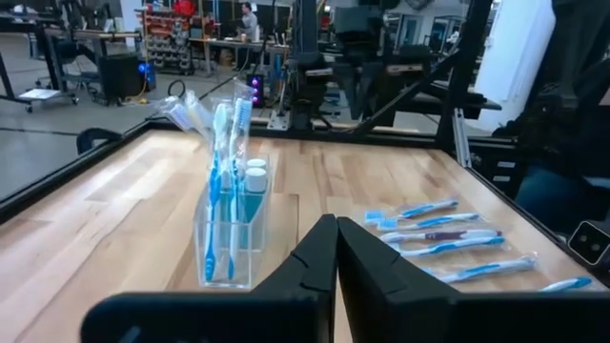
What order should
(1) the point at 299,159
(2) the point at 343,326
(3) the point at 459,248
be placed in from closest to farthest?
(2) the point at 343,326, (3) the point at 459,248, (1) the point at 299,159

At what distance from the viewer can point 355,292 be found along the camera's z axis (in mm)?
79

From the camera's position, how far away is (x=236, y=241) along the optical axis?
322mm

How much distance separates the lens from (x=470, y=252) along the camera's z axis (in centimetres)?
40.2

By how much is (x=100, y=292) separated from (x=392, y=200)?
416mm

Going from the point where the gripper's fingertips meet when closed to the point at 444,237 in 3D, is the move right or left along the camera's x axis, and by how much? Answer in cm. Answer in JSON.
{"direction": "right", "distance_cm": 17.8}

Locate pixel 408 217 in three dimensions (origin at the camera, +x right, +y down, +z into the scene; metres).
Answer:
(0.155, 0.065, 0.473)

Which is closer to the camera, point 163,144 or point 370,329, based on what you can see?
point 370,329

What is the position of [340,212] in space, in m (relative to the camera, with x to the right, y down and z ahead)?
(0.050, 0.058, 0.471)

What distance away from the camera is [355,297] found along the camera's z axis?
79 mm

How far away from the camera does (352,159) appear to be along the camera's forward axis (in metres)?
0.669

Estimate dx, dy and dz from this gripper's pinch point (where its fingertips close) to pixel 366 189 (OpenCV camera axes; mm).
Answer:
(95, 6, 443)

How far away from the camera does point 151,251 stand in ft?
1.186

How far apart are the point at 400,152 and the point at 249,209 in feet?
1.638

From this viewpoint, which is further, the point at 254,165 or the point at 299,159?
the point at 299,159

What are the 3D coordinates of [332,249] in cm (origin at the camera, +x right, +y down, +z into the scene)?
(0.6, 1.9, 7.9)

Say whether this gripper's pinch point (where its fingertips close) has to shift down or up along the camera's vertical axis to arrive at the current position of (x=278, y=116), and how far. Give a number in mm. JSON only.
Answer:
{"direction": "up", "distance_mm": 164}

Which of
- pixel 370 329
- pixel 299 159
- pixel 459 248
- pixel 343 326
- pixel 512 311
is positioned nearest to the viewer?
pixel 512 311

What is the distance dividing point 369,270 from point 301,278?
0.051 feet

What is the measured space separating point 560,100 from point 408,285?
89.6cm

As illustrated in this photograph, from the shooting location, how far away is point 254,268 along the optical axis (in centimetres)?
34.5

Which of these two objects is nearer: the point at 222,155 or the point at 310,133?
the point at 222,155

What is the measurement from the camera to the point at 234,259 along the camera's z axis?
0.323 meters

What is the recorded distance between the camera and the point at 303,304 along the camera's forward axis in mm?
35

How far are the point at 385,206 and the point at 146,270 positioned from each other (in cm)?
34.9

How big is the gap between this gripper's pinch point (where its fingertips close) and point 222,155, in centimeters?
24.4

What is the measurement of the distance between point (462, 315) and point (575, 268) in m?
0.487
